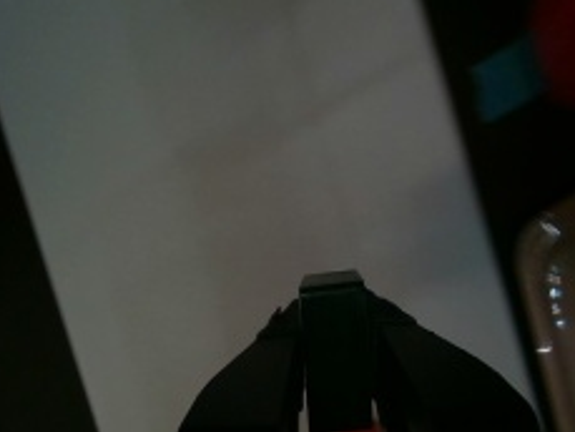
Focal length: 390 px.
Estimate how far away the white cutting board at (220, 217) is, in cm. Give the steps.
Actual size ≈ 27.2 cm
Opposite edges: (48, 270), (461, 144)
Size in pixels = √((461 − 48)² + (270 − 144)²) = 432 px
Depth = focal length × actual size ÷ size in pixels = 390 × 27.2 ÷ 432 = 24.6 cm
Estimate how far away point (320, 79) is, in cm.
21.6
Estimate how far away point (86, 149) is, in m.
0.25
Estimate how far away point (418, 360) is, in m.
0.09
